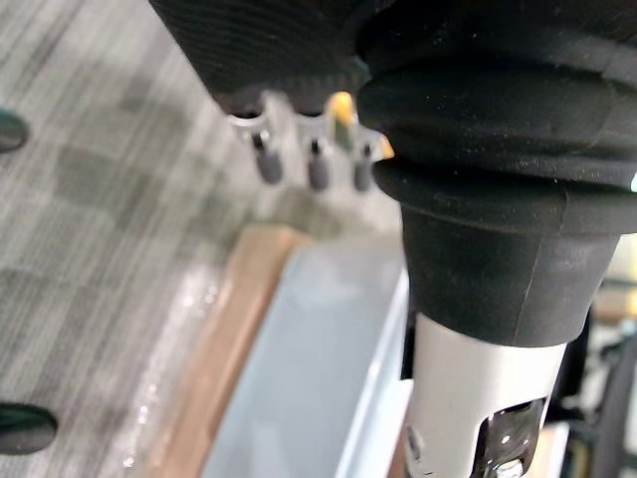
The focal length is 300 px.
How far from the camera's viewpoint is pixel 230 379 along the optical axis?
18.20 inches

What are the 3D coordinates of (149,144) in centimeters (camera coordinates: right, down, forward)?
(-31.9, -18.5, 54.2)

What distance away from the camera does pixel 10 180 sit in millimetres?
439

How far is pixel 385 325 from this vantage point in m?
0.269

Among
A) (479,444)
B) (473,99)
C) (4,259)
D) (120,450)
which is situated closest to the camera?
(473,99)

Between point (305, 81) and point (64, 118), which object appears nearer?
point (305, 81)

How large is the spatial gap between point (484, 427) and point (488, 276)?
0.127ft

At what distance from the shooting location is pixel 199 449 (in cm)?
44.6

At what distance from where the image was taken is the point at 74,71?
1.556 feet

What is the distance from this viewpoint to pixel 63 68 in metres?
0.466

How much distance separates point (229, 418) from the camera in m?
0.429

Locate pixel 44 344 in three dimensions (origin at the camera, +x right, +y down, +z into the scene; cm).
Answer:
(-44.7, 15.1, 47.4)

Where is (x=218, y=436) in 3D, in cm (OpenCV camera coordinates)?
(-15.6, 26.7, 43.0)

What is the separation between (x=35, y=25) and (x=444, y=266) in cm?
68.8

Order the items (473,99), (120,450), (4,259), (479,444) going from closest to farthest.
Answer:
(473,99)
(479,444)
(4,259)
(120,450)

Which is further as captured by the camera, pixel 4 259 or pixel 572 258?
pixel 4 259

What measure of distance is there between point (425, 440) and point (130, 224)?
23.26 inches

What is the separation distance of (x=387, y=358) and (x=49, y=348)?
1.796 ft

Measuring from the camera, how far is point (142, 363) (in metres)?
0.558

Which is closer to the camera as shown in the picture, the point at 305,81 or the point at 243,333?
the point at 305,81

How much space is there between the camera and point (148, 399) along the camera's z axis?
56.8 centimetres

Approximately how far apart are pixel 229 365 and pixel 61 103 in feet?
1.590

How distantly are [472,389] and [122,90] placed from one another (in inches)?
25.90
